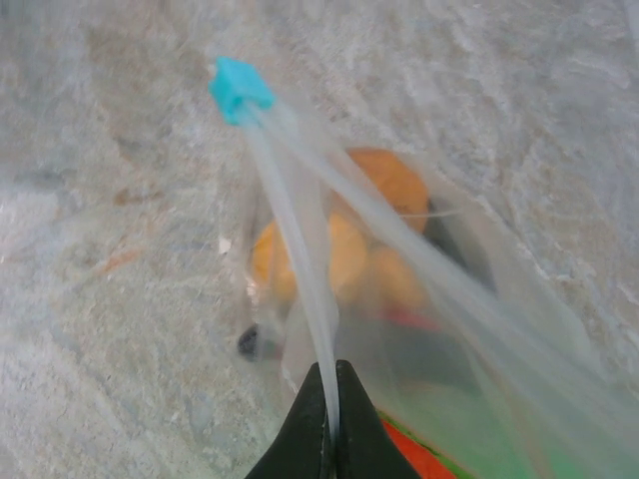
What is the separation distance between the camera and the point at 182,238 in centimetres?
26.4

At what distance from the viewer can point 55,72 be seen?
0.261m

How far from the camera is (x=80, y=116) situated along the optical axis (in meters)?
0.260

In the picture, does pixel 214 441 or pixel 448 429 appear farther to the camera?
pixel 448 429

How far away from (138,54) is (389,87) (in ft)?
0.699

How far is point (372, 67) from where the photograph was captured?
36.1cm

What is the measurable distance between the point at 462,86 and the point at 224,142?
25.5cm

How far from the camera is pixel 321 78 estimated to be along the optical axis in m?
0.338

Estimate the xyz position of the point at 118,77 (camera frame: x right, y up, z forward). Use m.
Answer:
(-0.146, 0.116, 0.276)

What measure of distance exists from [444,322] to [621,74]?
17.90 inches

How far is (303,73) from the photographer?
0.332 meters

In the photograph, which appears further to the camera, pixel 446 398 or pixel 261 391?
pixel 446 398

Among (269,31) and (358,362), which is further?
(269,31)

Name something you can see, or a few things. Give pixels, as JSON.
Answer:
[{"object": "food", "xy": [344, 254]}, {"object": "light blue slider", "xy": [238, 89]}, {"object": "zipper", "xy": [301, 250]}]

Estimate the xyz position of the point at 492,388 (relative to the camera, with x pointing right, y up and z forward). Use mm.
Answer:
(139, -122, 318)

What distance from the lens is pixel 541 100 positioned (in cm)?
43.7

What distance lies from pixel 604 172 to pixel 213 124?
434mm

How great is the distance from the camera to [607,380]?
36.6 centimetres
